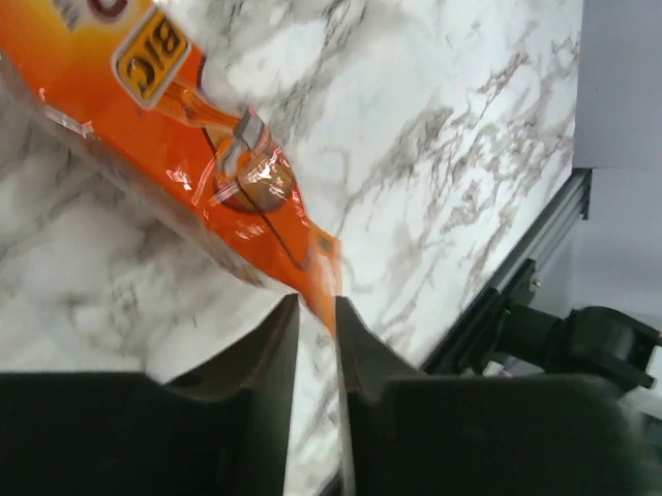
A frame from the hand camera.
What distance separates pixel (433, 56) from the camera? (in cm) Approximately 28.4 centimetres.
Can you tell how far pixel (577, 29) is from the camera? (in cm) Approximately 47.2 centimetres.
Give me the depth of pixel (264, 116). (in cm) Approximately 19.8 centimetres.
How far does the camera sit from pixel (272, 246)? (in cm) Approximately 13.2 centimetres.
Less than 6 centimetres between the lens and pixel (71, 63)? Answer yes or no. No.
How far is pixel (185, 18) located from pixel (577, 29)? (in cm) Approximately 49.6 centimetres.
